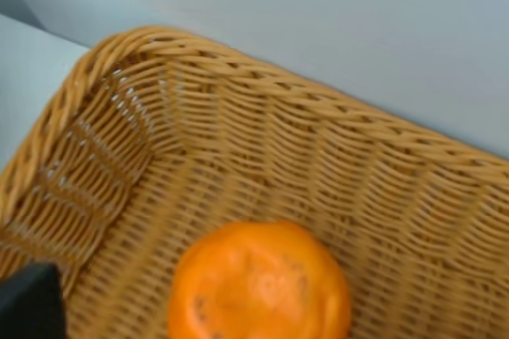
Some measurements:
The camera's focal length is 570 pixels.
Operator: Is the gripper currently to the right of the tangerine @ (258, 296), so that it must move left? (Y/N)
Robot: Y
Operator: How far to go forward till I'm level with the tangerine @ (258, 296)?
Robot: 7.6 centimetres from the fingertips.
